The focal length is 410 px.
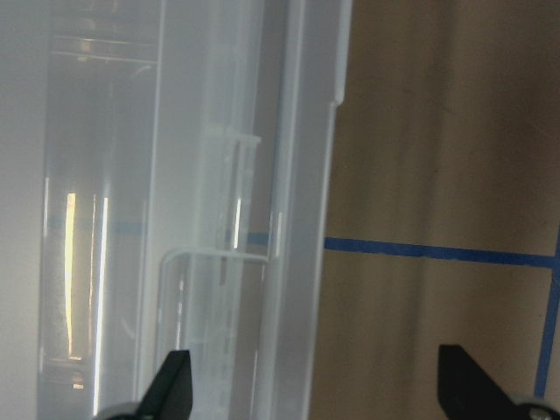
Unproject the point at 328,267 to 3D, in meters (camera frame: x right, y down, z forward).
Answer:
(0.038, 0.047, 0.331)

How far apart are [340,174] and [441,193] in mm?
83

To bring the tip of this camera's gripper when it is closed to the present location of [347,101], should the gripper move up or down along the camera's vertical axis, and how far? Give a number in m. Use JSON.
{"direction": "up", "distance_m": 0.143}

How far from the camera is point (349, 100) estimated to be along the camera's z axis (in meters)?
0.320

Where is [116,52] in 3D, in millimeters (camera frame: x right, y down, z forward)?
(-117, -112, 289)

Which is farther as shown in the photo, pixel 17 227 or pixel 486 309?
pixel 486 309

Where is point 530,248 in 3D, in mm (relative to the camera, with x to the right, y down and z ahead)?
(206, 32, 335)

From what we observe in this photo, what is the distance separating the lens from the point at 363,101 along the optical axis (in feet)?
1.051

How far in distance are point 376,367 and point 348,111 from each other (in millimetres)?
212

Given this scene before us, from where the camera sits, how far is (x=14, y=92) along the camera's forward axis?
0.290m

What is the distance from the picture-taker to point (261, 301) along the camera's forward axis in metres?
0.330

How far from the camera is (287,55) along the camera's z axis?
314 mm

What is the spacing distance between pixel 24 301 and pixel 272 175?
0.211m

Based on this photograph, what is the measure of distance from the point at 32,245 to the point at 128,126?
0.376 feet

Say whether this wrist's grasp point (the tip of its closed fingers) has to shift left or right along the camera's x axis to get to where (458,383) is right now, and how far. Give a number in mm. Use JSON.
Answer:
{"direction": "right", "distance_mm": 44}

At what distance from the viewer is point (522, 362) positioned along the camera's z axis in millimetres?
344

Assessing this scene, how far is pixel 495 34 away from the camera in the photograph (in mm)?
319

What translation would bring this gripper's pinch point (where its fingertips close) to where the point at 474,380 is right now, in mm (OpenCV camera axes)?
(45, -8, -41)

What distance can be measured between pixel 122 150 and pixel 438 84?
0.247m

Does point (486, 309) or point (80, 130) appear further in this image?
point (486, 309)

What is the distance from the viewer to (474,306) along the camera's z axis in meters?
0.338

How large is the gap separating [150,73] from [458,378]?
0.269 meters

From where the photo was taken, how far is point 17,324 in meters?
0.307

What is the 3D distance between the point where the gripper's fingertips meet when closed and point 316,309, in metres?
0.176

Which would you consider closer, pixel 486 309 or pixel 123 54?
pixel 123 54
